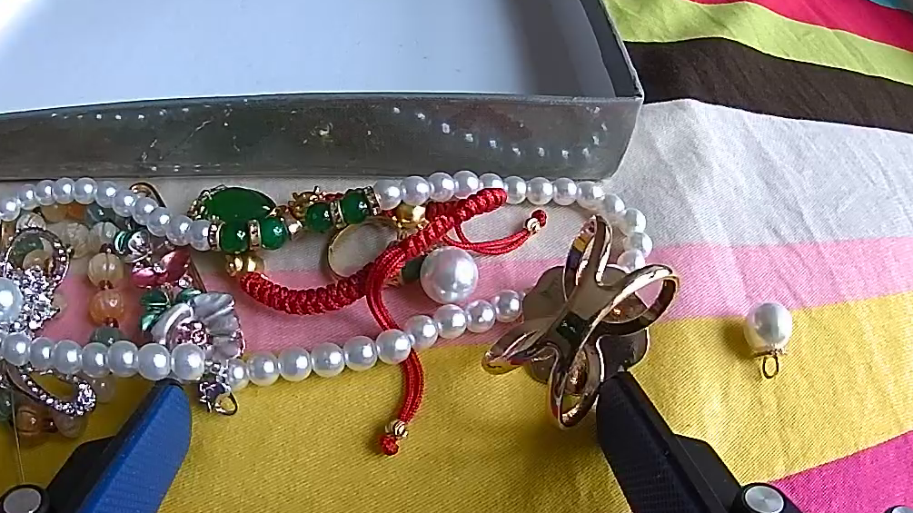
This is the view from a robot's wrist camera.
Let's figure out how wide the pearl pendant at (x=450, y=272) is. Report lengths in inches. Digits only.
0.5
